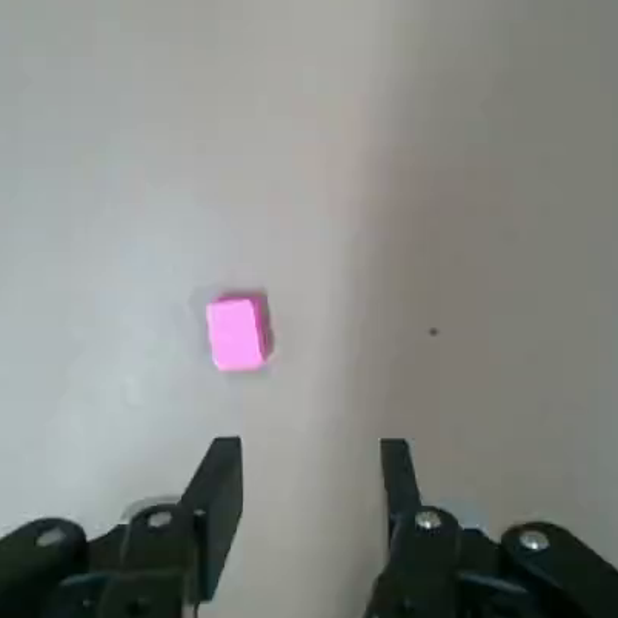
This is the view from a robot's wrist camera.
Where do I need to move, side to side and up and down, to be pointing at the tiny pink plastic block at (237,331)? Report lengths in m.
0.044 to the left / 0.007 up
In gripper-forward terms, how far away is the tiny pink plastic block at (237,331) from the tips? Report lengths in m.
0.129
